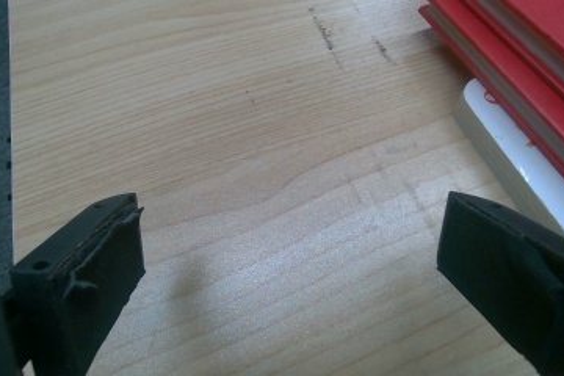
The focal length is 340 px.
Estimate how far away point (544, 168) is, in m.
0.11
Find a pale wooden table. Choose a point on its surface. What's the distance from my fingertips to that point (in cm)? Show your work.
Where the fingertips would meet: pixel (281, 210), depth ≈ 11.4 cm
Pale wooden table: pixel (234, 118), depth ≈ 14.4 cm
Ahead = object depth - fingertip depth = 14.4 - 11.4 = 3.0 cm
Right of the fingertips ≈ -1.7 cm
Down from the fingertips ≈ -3.7 cm
Total distance = sqrt(ahead^2 + right^2 + down^2) = sqrt(3.0^2 + (-1.7)^2 + (-3.7)^2) = 5.1 cm
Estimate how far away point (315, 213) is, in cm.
12.3
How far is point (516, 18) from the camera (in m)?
0.11
